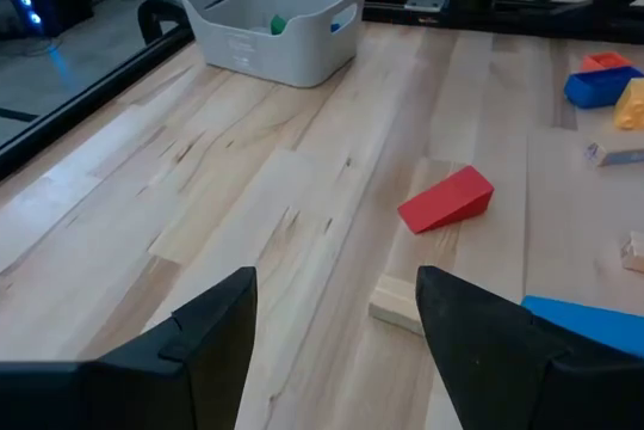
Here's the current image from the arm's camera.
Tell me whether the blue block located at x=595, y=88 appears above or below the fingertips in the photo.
Above.
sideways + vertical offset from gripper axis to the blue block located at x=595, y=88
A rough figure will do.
Right 27 centimetres, then up 5 centimetres.
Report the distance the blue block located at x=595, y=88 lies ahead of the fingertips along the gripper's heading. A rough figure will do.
29 centimetres.
